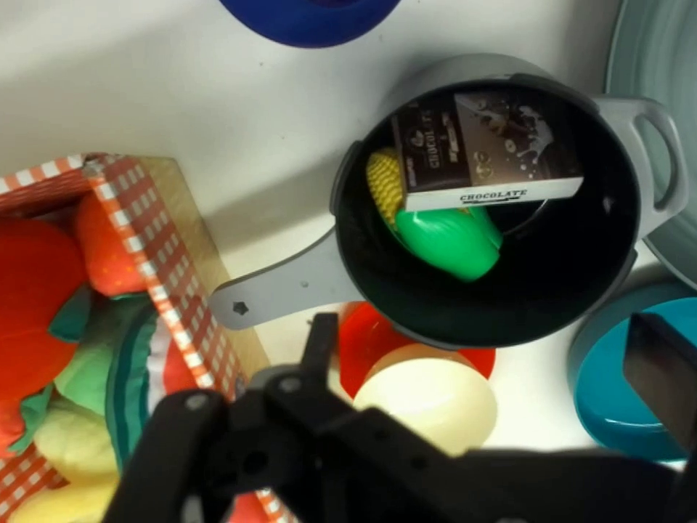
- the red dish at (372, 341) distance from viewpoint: 31.3 cm
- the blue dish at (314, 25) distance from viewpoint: 19.1 cm
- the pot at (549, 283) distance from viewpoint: 24.0 cm
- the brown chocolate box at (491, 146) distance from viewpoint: 22.1 cm
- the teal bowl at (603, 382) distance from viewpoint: 31.5 cm
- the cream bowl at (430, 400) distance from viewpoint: 29.0 cm
